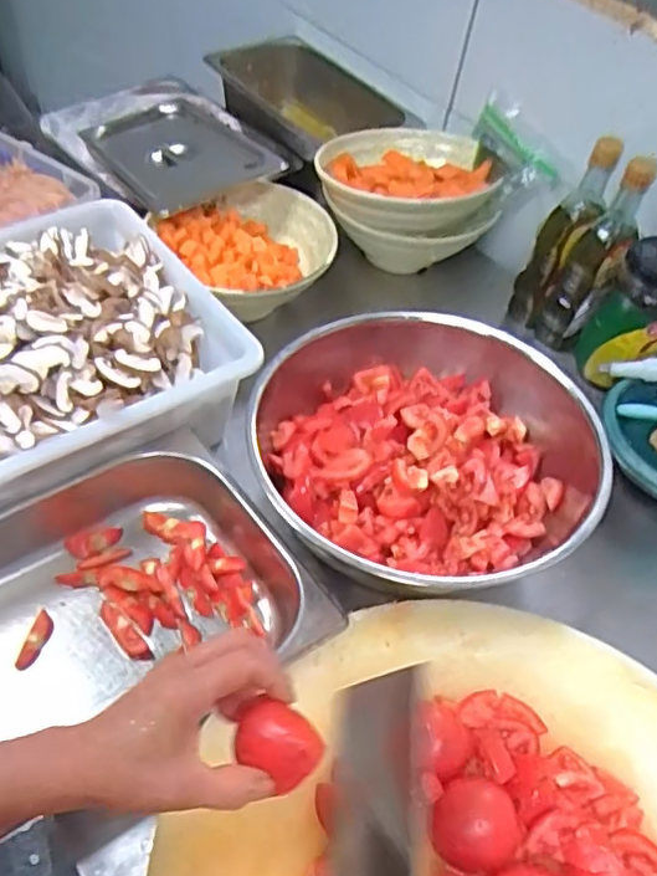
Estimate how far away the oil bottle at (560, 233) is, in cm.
84.9
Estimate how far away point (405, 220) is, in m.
0.876
